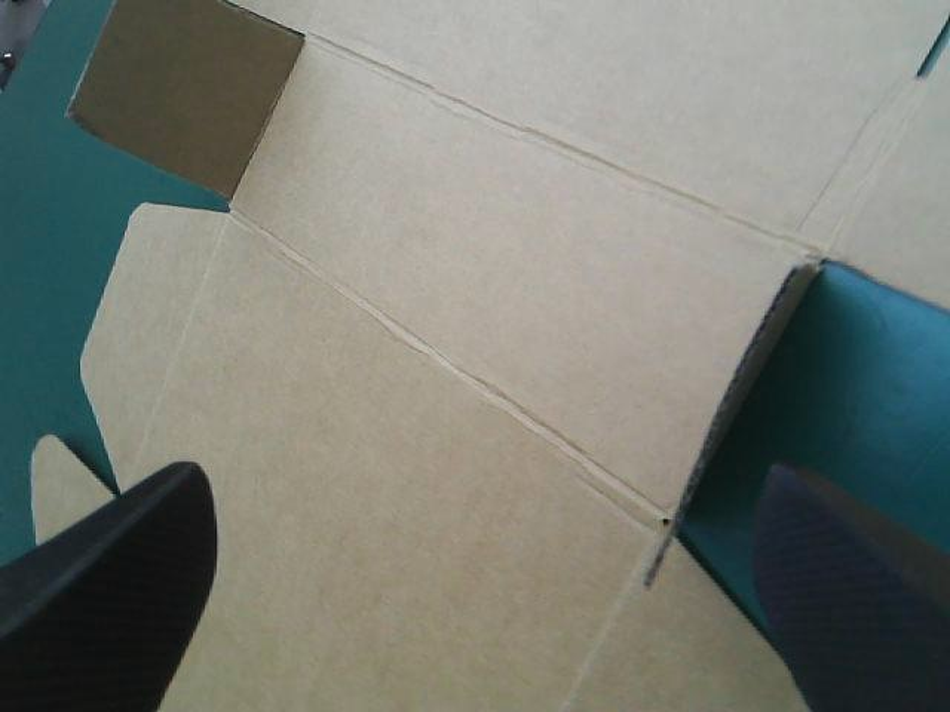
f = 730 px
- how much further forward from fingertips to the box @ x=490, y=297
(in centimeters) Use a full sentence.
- The box @ x=490, y=297 lies ahead of the gripper tips, along the gripper axis, by 17.6 cm.
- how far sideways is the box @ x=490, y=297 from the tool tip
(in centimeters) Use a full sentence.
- Compared with the fingertips, the box @ x=490, y=297 sits off to the side by 0.5 cm to the right.
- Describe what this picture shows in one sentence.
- An unfolded piece of brown cardboard with creases and flaps lies on a green surface, with two dark gripper fingers at the lower edges of the view.
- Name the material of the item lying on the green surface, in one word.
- Cardboard
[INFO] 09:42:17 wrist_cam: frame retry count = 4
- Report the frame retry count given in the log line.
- 4
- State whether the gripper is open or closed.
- Open
